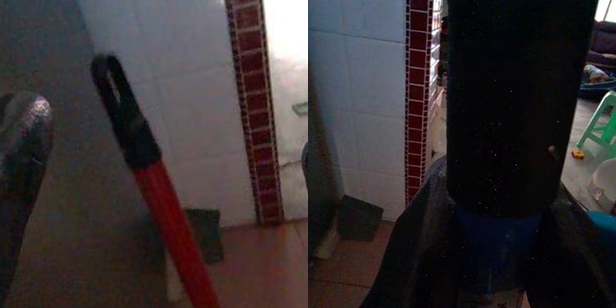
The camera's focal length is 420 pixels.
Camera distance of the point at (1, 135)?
About 8.1 centimeters

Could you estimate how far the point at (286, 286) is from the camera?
About 96.5 centimeters

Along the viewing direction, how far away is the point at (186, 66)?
About 87.4 centimeters

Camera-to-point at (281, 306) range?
About 93.3 centimeters

